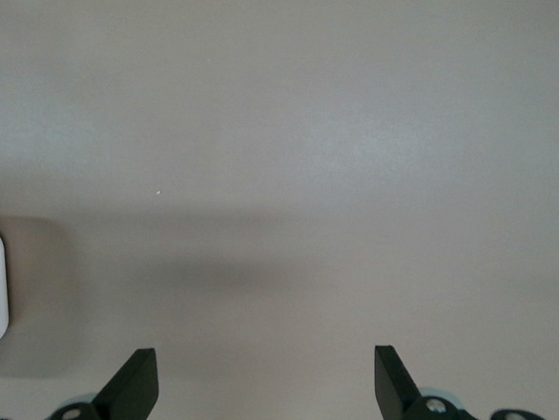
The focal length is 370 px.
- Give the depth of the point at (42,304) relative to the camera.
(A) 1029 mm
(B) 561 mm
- B
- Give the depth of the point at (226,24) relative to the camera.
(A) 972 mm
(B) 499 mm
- B
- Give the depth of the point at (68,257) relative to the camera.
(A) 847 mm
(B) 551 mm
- B
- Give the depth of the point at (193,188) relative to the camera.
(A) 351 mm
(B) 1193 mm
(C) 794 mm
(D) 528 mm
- D
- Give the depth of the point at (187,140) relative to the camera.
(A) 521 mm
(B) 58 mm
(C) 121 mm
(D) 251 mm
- A
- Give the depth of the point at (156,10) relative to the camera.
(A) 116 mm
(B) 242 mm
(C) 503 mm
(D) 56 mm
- C
